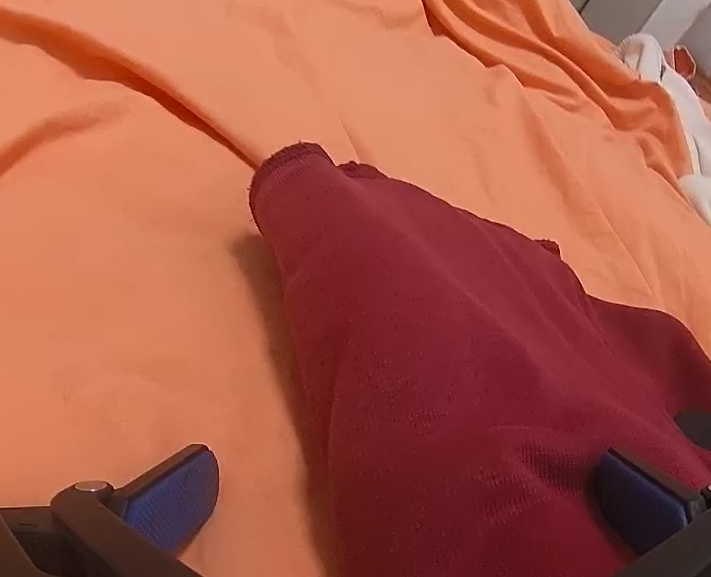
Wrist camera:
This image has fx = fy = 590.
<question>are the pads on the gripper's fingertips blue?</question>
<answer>yes, the fingertip pads are dark blue.</answer>
<question>Estimate the camera's range to the garment near (449, 369). In mm, please.</question>
<answer>155 millimeters.</answer>
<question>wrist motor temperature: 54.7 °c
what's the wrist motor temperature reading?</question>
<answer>54.7 °c</answer>
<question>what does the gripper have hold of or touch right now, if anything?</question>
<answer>looks like the dark red cloth, at the right finger</answer>
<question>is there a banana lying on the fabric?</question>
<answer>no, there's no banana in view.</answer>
<question>Please tell me the depth of point (356, 233) as seen from the camera. In mm, please.</question>
<answer>190 millimeters.</answer>
<question>If you stretched a string from point (356, 233) straight to point (242, 471), how long would it be (mm)?</question>
<answer>83 millimeters.</answer>
